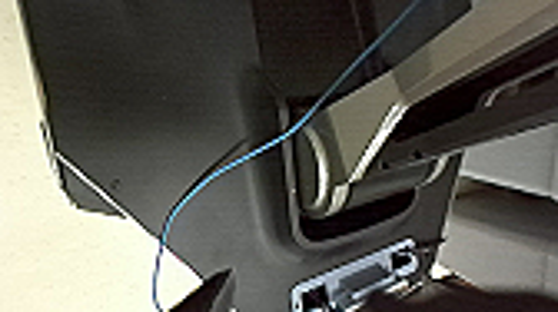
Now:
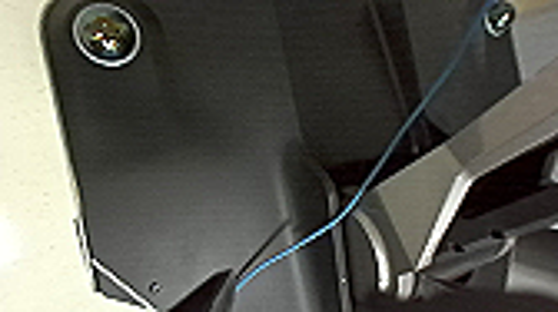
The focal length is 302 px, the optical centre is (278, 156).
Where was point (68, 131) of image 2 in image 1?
[31, 31]
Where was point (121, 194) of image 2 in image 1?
[85, 99]
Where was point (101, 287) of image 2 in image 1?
[68, 187]
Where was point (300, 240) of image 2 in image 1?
[255, 154]
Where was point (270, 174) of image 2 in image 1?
[229, 93]
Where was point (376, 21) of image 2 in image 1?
out of view
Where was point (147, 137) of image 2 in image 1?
[110, 49]
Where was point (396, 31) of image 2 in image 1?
out of view
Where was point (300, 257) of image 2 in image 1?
[255, 169]
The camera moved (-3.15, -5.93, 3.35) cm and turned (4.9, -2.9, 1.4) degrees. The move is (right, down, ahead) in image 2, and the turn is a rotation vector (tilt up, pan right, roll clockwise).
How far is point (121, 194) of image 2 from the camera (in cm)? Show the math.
In image 1: (85, 99)
Lens distortion: small
Without the rotation = (85, 99) rotated by (-4.9, 2.9, -1.4) degrees = (107, 131)
Parallax in y = 131 − 194 = -63 px
Pixels from centre = 131 − 156 = -25 px
Depth = (focal length × move down − pixels from centre × move ahead) ÷ parallax = (302 × (-5.93) − (-25) × 3.35) ÷ (-63) = (-1790.86 − (-83.75)) ÷ (-63) = -1707.11 ÷ (-63) = 27.1 cm
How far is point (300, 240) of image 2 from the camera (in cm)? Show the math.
In image 1: (255, 154)
Lens distortion: small
Without the rotation = (255, 154) rotated by (-4.9, 2.9, -1.4) degrees = (271, 180)
Parallax in y = 180 − 240 = -60 px
Pixels from centre = 180 − 156 = 24 px
Depth = (focal length × move down − pixels from centre × move ahead) ÷ parallax = (302 × (-5.93) − 24 × 3.35) ÷ (-60) = (-1790.86 − 80.4) ÷ (-60) = -1871.26 ÷ (-60) = 31.2 cm
